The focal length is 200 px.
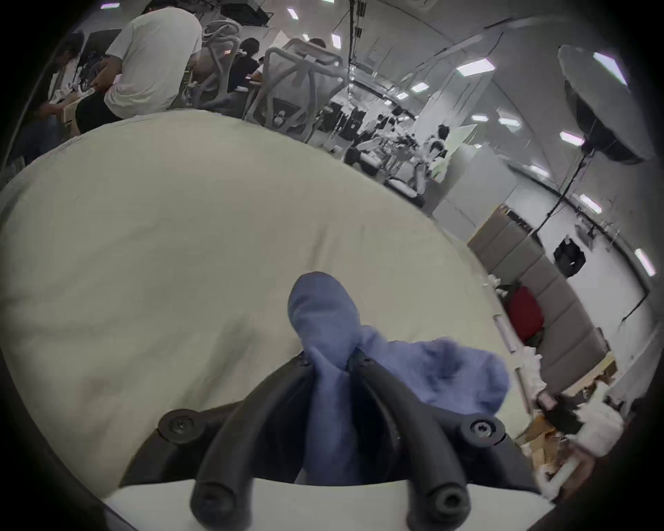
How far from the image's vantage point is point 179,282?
0.153 metres

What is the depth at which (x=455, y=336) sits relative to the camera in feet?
1.059

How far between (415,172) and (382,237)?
2.914 metres

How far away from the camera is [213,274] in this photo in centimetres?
18.0

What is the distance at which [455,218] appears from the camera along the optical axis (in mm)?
2885

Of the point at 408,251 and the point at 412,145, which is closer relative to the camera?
the point at 408,251

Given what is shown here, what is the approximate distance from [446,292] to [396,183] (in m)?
2.818

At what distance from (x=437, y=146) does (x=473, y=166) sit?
27.93 inches

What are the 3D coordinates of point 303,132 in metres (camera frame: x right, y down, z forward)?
(-0.205, -0.919, 1.151)

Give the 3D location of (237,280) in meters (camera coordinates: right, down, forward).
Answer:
(-0.100, 0.016, 0.190)

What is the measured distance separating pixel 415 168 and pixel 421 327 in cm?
311.1

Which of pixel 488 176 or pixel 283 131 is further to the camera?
pixel 488 176

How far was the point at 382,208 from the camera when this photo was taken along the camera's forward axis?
24.89 inches

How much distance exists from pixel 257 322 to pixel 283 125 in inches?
50.87

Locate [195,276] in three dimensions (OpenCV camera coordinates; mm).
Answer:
(-138, 11, 166)

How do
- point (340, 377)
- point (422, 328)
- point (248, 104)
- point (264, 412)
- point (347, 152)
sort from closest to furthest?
point (264, 412) < point (340, 377) < point (422, 328) < point (248, 104) < point (347, 152)

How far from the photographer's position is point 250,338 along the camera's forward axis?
6.19 inches

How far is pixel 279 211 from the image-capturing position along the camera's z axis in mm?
320

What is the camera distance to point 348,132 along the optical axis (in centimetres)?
532.1

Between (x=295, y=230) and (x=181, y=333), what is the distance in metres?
0.221

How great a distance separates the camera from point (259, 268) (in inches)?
8.55

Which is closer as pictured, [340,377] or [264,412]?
[264,412]

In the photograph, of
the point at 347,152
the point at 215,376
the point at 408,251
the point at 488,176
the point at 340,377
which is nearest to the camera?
the point at 340,377
